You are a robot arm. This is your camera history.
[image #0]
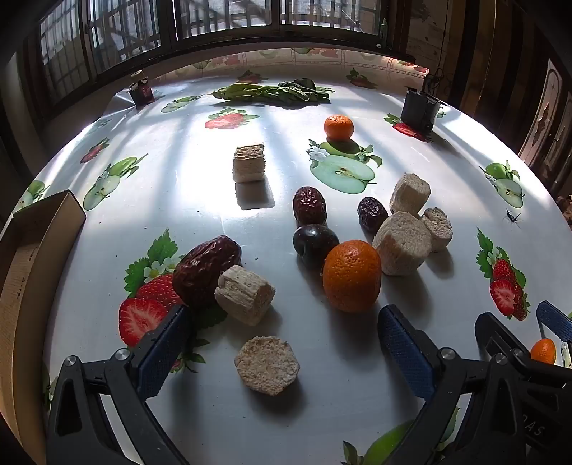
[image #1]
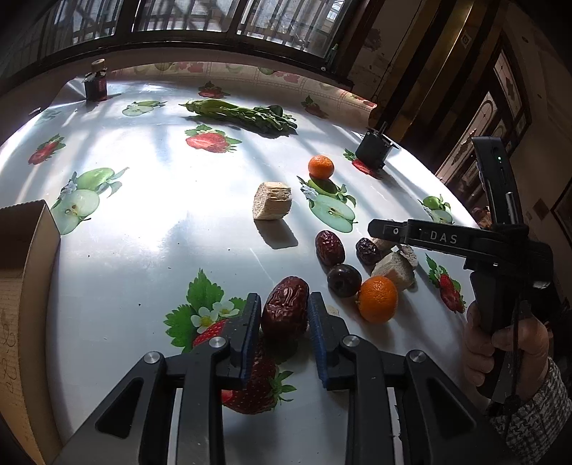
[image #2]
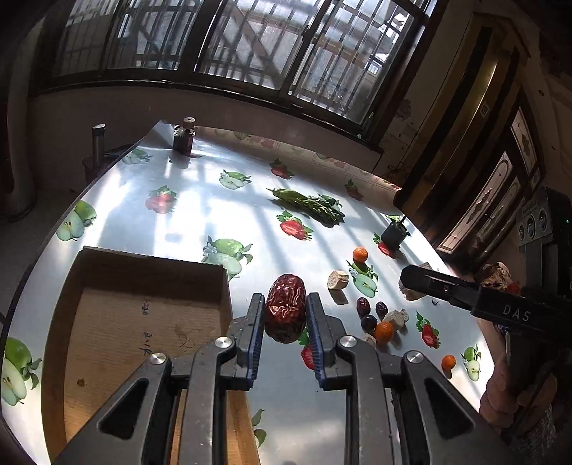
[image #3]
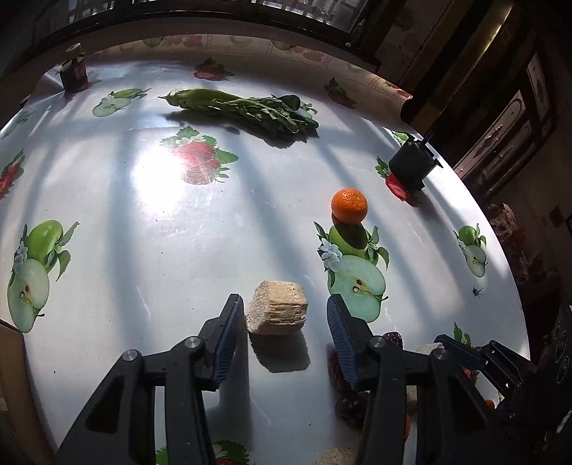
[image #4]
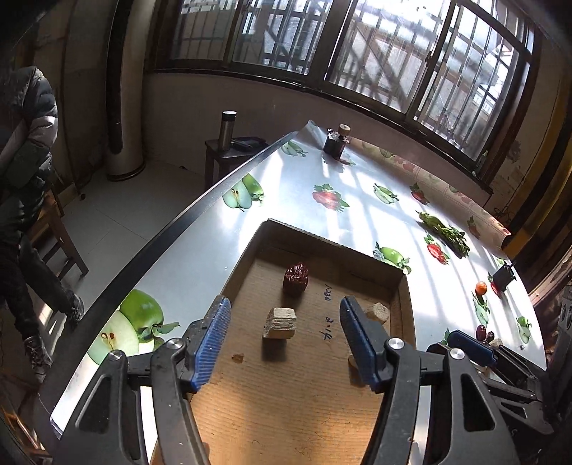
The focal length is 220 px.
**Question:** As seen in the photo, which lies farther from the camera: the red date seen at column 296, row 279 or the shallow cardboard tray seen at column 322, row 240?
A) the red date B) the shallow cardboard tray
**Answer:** B) the shallow cardboard tray

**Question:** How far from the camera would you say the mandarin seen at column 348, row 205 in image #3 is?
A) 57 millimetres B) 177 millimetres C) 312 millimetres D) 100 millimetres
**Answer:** B) 177 millimetres

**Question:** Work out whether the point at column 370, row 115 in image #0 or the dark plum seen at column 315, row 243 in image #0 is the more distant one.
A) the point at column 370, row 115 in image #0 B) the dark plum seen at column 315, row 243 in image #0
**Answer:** A) the point at column 370, row 115 in image #0

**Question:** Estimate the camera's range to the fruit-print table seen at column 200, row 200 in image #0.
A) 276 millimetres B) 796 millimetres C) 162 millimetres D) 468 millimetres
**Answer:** C) 162 millimetres

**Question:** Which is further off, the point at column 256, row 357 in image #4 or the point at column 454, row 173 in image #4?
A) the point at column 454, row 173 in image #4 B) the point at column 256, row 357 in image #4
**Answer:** A) the point at column 454, row 173 in image #4

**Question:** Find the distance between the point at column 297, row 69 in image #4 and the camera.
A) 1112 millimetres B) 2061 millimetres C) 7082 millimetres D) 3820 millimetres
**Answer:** A) 1112 millimetres

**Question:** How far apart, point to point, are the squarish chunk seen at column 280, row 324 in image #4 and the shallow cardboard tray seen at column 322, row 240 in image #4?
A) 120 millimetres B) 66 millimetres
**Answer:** A) 120 millimetres

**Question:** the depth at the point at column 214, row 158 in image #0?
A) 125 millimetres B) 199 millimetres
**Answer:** B) 199 millimetres

